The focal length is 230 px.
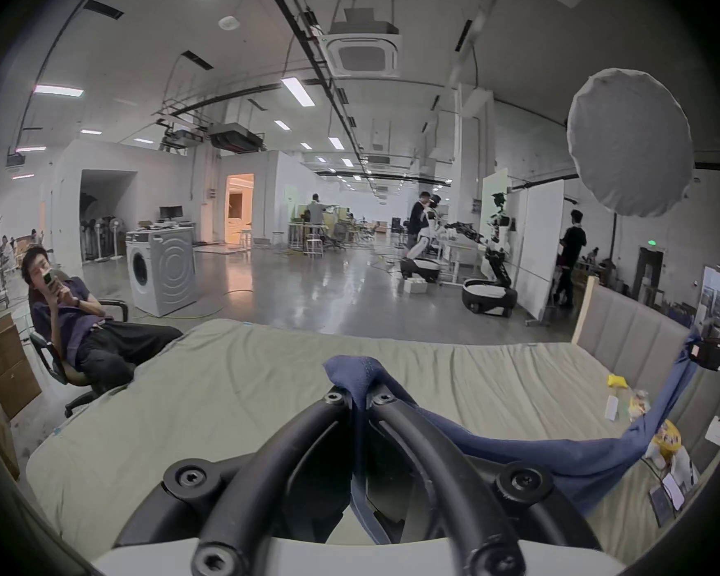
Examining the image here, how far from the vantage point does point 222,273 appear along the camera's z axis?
368.5 cm

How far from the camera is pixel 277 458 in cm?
5.6

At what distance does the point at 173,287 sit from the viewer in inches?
73.85

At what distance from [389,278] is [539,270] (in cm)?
247.8

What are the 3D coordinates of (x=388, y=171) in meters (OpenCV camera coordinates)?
(0.943, -3.799, 7.004)

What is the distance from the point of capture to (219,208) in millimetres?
6195

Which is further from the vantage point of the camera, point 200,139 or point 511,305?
point 200,139

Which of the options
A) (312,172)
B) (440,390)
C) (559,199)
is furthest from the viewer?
(312,172)

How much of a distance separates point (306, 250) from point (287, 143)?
13.397ft

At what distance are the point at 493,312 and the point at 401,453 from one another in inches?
120.88

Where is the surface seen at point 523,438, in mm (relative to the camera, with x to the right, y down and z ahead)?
(446, 418, 453)

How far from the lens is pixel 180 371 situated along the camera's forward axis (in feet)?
2.003

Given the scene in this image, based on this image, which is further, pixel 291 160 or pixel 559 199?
pixel 291 160

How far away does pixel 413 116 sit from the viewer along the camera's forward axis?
5.676 meters

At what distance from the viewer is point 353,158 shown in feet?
22.754

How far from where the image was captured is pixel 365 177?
6843 millimetres

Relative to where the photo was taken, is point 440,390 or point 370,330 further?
point 370,330

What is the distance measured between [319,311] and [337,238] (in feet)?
13.506

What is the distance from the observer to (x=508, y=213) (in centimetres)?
342.9

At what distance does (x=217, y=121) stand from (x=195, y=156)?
51.20 inches

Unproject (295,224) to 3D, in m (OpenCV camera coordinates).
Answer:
(-1.719, -1.707, 5.974)

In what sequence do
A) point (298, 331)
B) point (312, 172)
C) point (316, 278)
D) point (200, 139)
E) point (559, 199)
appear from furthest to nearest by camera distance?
point (312, 172) → point (200, 139) → point (316, 278) → point (559, 199) → point (298, 331)

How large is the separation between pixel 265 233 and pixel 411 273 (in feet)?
15.176
